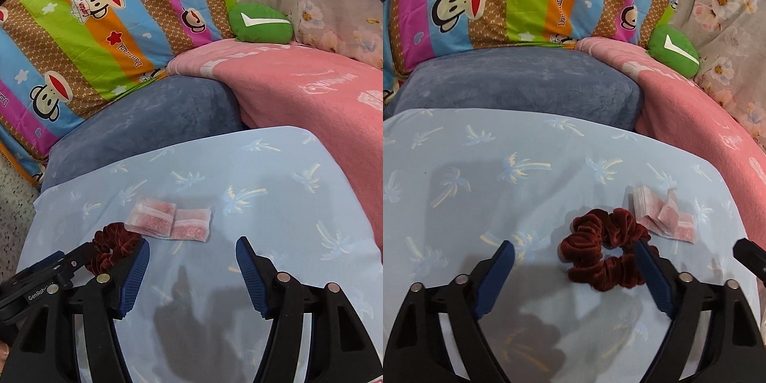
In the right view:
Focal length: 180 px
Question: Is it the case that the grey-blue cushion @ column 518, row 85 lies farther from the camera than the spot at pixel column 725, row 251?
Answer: yes

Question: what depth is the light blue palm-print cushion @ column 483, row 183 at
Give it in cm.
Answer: 16.4 cm

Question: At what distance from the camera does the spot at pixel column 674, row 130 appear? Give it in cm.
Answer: 44.4 cm

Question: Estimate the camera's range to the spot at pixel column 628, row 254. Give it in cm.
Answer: 12.6 cm

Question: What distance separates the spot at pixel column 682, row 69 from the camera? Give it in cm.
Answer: 72.4 cm

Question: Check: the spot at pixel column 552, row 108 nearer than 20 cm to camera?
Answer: no

